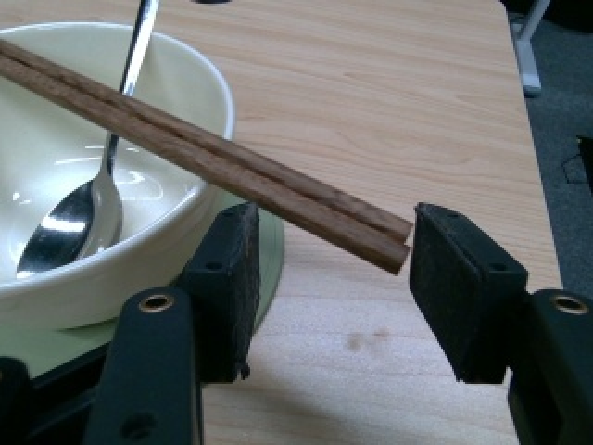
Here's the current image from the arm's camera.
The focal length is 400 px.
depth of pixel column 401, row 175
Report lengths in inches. Depth: 8.5 inches.
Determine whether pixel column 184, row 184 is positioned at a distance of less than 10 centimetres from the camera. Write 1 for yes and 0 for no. 0
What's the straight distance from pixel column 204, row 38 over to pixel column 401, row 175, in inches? Roughly 7.1 inches in a straight line.
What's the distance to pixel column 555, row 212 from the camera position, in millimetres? Close to 1059 millimetres.
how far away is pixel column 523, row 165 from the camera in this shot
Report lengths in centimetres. About 22.6 centimetres from the camera.
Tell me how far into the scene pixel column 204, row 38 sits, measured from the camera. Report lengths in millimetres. Around 292 millimetres.
